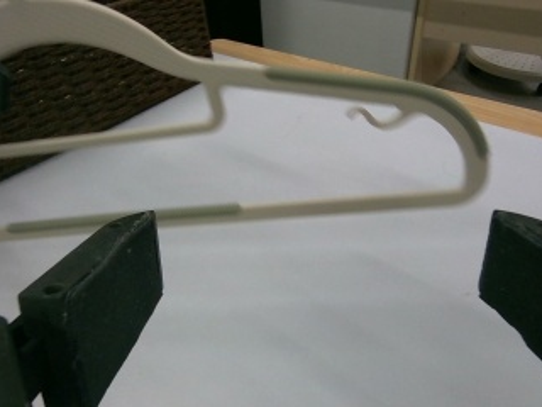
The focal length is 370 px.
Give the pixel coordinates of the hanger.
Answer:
(327, 87)

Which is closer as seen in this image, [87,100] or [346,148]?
[346,148]

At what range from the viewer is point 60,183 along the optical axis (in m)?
0.37

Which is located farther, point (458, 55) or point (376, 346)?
point (458, 55)

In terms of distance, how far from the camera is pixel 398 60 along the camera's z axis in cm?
143.5

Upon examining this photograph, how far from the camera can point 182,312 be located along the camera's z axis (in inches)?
9.75

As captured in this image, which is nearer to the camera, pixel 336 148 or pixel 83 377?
pixel 83 377

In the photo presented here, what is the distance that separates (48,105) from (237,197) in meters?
0.23

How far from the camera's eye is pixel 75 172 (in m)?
0.39

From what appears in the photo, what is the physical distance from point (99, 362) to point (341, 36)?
1.65 m

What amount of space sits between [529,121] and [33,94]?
533 mm

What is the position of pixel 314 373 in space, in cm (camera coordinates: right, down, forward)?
(2.5, 9.7, 20.9)

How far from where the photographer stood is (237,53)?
2.052ft

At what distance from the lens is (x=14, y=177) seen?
0.39 m

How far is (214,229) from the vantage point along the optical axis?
30.3 centimetres

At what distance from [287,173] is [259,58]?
32.9 cm

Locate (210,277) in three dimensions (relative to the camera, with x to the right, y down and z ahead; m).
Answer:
(-0.043, 0.053, 0.268)

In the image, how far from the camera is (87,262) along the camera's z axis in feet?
0.23
